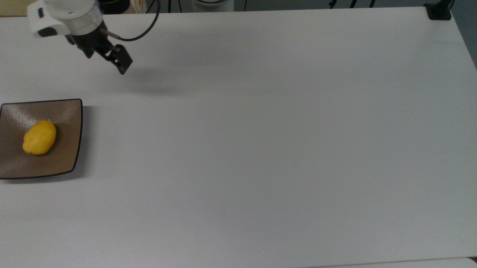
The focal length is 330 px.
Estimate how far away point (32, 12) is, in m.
0.603
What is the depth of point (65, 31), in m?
0.607
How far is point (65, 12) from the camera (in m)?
0.566
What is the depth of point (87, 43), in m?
0.659
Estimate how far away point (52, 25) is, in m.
0.593
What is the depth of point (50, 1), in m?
0.540
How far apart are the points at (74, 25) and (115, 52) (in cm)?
10.6
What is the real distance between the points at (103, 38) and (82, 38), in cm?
4.4
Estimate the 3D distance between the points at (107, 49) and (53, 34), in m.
0.110
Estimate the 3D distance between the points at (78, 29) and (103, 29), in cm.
6.5
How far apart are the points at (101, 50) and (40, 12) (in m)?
0.134
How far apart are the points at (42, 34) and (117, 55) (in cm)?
13.8
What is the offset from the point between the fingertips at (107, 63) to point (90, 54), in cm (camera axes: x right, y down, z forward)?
-4.0, -1.9, -0.2
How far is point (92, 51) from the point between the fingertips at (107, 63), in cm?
4.5
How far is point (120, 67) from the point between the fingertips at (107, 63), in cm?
5.7
